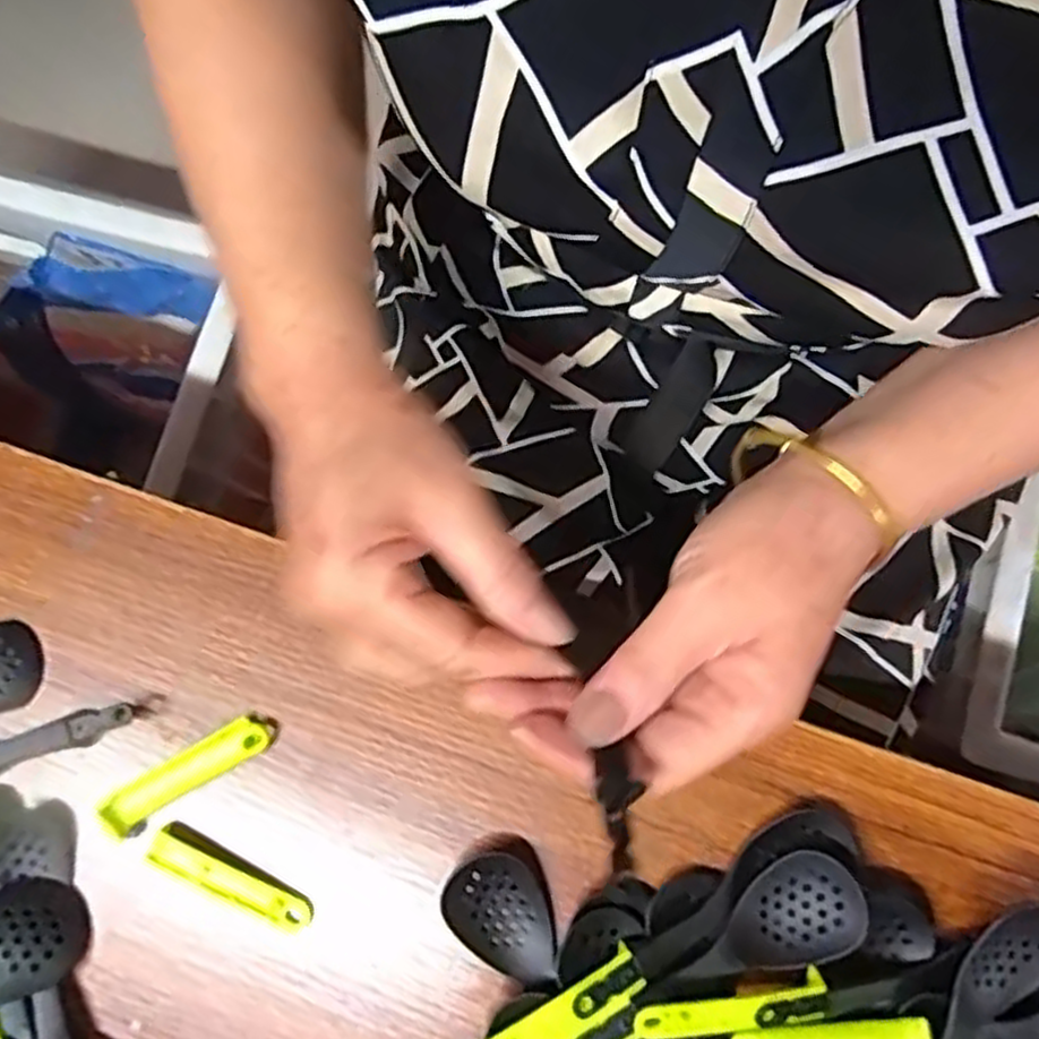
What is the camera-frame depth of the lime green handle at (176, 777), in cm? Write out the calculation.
Edge pixels: (104, 828), (271, 718)
Real size across the line of sight ≈ 8.9 cm
Size in pixels = sqrt((271 - 104)^2 + (828 - 718)^2) = 200 px
Focal length ≈ 830 px
Distance from the camera = focal length * real size / size in pixels = 830 * 8.9 / 200 = 36.9 cm
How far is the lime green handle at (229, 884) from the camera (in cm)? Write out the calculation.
Edge pixels: (154, 836), (311, 923)
Real size across the line of sight ≈ 7.8 cm
Size in pixels = sqrt((311 - 154)^2 + (923 - 836)^2) = 179 px
Distance from the camera = focal length * real size / size in pixels = 830 * 7.8 / 179 = 36.2 cm
